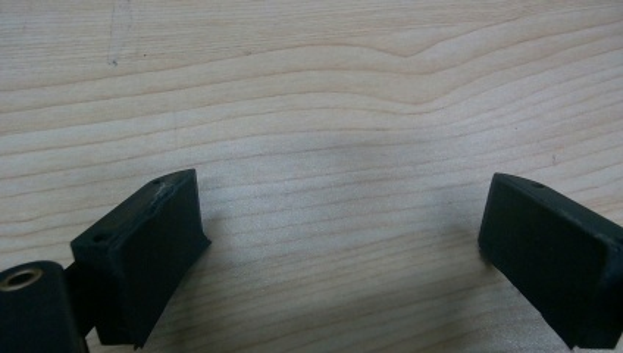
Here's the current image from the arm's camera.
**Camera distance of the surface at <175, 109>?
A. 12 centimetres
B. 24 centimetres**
A

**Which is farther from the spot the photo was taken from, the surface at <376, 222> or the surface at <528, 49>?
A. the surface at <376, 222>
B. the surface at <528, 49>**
B

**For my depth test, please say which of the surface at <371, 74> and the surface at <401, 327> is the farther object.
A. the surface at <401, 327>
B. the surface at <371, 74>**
B

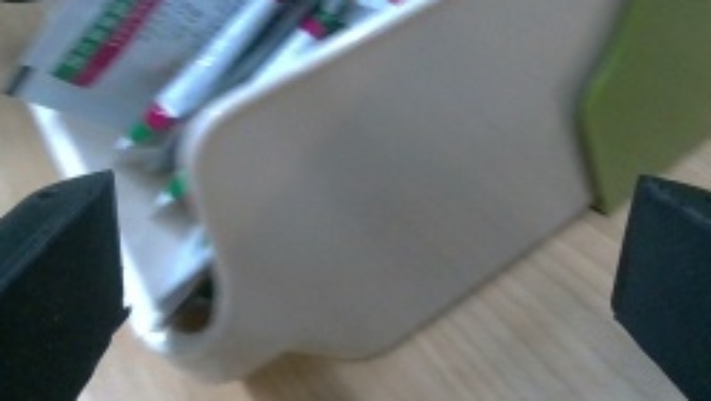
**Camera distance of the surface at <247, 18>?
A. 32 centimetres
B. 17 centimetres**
B

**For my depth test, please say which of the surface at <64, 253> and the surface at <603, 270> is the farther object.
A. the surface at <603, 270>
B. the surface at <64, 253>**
A

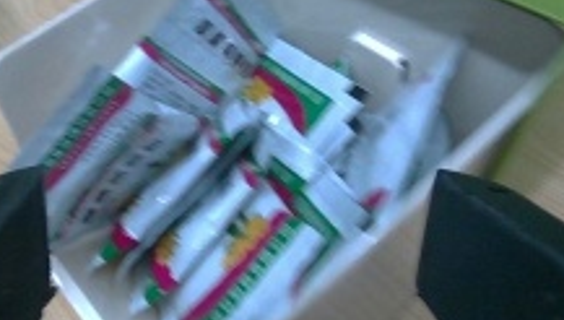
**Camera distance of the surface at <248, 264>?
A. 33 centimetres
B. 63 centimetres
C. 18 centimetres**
C

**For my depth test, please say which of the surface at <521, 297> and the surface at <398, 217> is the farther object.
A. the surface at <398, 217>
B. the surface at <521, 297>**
A

